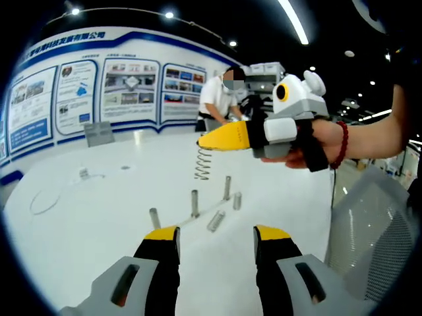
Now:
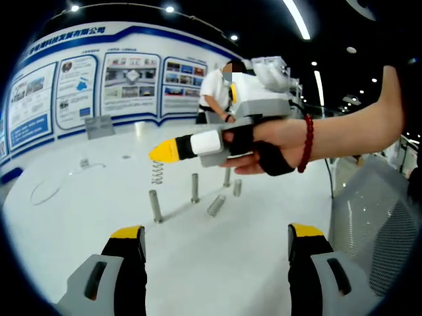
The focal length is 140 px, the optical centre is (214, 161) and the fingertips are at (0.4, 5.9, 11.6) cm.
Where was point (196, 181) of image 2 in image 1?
[196, 197]
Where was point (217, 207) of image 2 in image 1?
[217, 222]
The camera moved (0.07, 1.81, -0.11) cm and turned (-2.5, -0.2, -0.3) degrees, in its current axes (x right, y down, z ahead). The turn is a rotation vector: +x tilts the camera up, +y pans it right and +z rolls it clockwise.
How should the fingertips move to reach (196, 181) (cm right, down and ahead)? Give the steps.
In image 1: (196, 197)
Lens distortion: small
Without the rotation = (196, 197) rotated by (2.5, 0.2, 0.3) degrees = (197, 190)
Shift in y = 190 − 181 = 9 px, too small to triangulate
Depth ≈ 24.1 cm
Right of the camera = (x − centre x) × depth / focal length = (196 − 214) × 24.1 / 140 = -3.1 cm
Down from the camera = (y − centre y) × depth / focal length = (181 − 161) × 24.1 / 140 = 3.4 cm
From the fingertips = (right, down, depth) − fingertips = (-3.1, 3.4, 24.1) − (0.4, 5.9, 11.6) = (-3.5, -2.5, 12.5) cm
Between the fingers? no
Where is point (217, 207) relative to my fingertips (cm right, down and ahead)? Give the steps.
In image 1: (217, 222)
Lens distortion: small
Without the rotation = (217, 222) rotated by (2.5, 0.2, 0.3) degrees = (217, 215)
Shift in y = 215 − 207 = 8 px, too small to triangulate
Depth ≈ 23.8 cm
Right of the camera ≈ 0.5 cm
Down from the camera ≈ 8.1 cm
From the fingertips = (right, down, depth) − fingertips = (0.5, 8.1, 23.8) − (0.4, 5.9, 11.6) = (0.1, 2.2, 12.2) cm
Between the fingers? no
